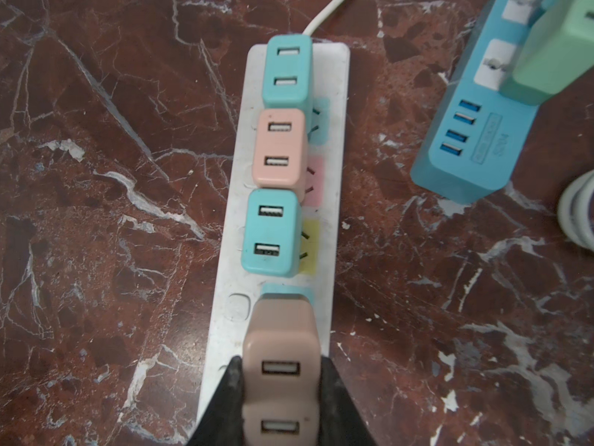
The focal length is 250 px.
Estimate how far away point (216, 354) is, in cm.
16.2
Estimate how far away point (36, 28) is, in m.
0.280
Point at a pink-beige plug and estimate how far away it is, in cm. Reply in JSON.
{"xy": [280, 144], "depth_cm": 13.0}
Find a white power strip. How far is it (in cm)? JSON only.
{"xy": [240, 287], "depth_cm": 16.7}
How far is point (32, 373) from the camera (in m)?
0.211
